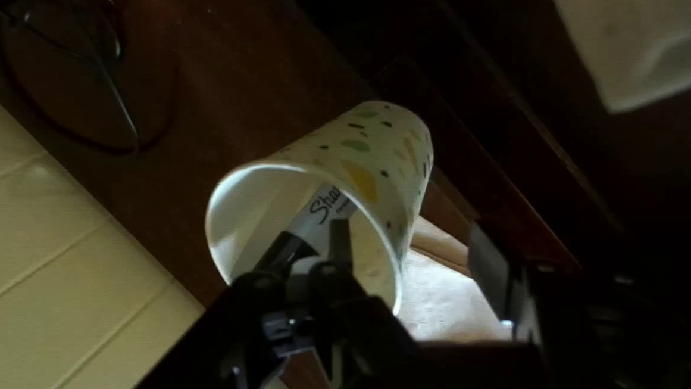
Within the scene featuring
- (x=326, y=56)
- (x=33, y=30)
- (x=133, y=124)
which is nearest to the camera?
(x=326, y=56)

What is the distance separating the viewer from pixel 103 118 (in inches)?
13.51

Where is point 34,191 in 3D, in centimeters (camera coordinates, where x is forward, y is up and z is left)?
(38.1, 0.3, 27.6)

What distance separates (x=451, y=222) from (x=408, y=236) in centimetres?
9.6

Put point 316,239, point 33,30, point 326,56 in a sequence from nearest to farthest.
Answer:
point 316,239 → point 326,56 → point 33,30

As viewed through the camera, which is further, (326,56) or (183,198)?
(183,198)

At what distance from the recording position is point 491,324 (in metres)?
0.278

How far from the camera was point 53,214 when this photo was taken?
1.258 ft

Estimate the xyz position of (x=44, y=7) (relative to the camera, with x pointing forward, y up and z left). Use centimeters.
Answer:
(30.4, 13.3, 21.4)

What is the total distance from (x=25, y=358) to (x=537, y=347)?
14.79 inches

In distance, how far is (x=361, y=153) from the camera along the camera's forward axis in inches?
6.76

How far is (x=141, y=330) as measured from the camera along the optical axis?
39.3cm

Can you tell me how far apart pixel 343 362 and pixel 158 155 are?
294mm

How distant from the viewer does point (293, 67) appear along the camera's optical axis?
0.845 ft

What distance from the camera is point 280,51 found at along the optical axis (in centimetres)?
25.6

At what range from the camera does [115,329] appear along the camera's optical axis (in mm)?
379

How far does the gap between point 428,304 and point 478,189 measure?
0.443 ft

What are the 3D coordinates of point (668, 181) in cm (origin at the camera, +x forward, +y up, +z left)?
(45.0, 1.3, -32.5)

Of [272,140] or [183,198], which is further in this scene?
[183,198]

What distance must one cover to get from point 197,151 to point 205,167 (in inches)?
0.53

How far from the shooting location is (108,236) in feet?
1.338

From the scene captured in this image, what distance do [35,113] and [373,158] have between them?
0.349 m

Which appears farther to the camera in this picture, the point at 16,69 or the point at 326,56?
the point at 16,69
